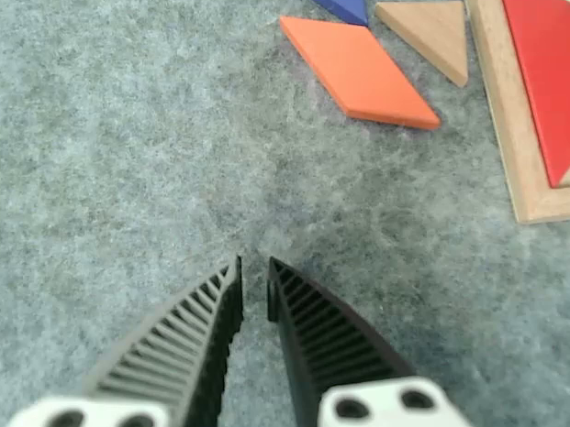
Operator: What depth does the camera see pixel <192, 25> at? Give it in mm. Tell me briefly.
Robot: 171 mm from the camera.
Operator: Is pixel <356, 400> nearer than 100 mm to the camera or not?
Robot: yes
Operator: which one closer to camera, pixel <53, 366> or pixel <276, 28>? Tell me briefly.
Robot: Pixel <53, 366> is nearer.
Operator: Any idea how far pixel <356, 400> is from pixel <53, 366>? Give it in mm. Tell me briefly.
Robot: 117 mm or so.
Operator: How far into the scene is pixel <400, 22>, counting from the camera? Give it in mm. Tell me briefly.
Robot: I'd estimate 162 mm.
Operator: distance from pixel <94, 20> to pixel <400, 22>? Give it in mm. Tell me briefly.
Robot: Best guess: 126 mm.
